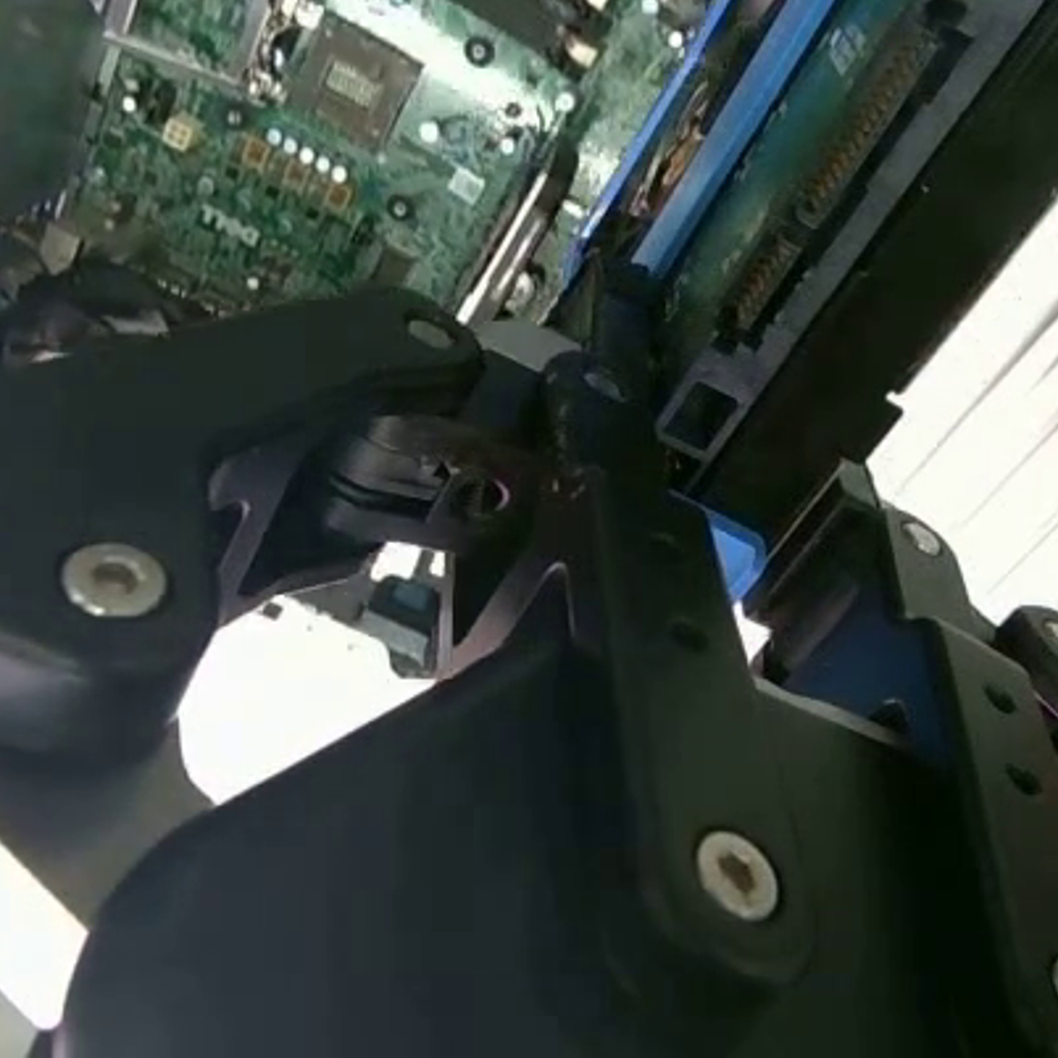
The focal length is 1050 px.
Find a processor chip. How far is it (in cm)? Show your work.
Position in the image: (353, 82)
Edge pixels: (306, 56), (400, 109)
Size in pixels = √((400 - 306)² + (109 - 56)²) = 108 px
Physical size ≈ 4.1 cm
Distance from the camera = focal length · physical size / size in pixels = 1050 · 4.1 / 108 = 39.9 cm
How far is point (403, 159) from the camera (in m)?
0.430
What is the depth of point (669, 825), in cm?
6.3
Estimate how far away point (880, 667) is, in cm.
10.7
